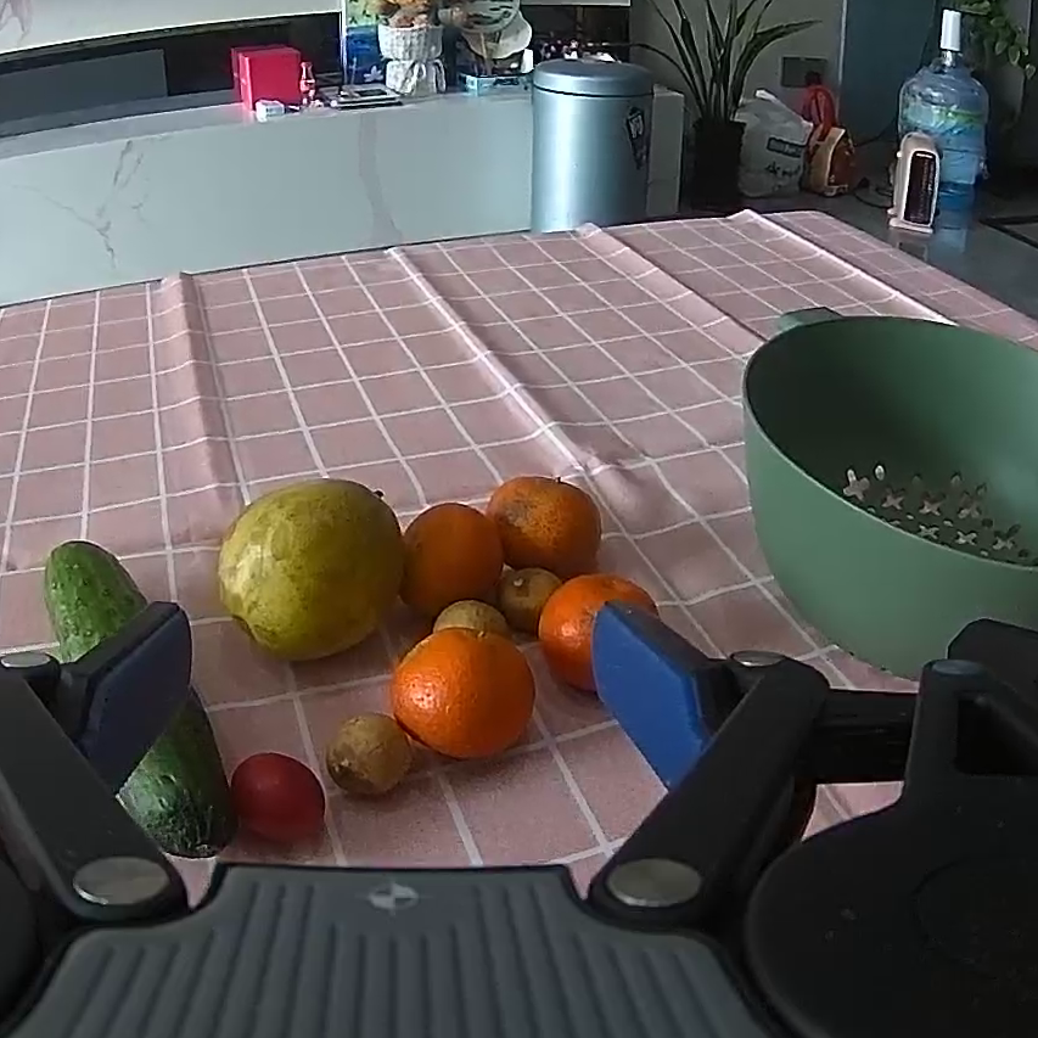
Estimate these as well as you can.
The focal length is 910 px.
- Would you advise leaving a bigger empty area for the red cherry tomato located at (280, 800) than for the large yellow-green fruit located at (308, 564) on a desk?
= no
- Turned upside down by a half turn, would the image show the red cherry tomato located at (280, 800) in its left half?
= no
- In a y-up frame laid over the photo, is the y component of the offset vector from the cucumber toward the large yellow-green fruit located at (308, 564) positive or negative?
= positive
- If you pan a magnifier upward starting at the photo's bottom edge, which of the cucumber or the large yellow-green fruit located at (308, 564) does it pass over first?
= the cucumber
